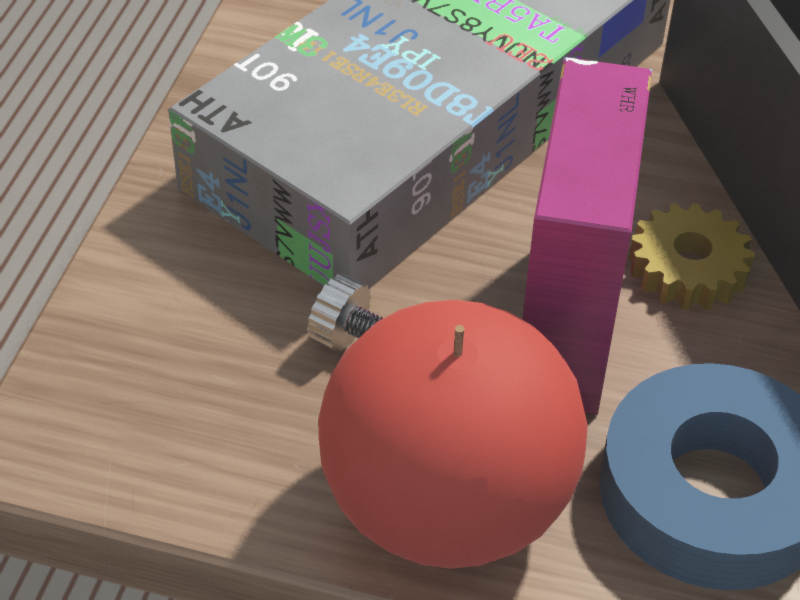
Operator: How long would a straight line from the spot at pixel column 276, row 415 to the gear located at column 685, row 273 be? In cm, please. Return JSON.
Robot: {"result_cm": 14.6}
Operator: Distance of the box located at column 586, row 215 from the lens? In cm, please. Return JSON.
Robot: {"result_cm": 44.4}
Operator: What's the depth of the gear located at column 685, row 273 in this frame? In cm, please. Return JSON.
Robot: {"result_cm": 53.2}
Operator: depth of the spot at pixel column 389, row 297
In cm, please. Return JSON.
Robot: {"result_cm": 53.5}
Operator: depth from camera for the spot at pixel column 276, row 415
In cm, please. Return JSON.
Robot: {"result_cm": 50.1}
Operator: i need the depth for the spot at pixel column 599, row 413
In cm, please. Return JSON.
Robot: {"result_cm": 50.4}
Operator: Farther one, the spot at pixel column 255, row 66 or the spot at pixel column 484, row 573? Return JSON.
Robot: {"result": "spot at pixel column 255, row 66"}
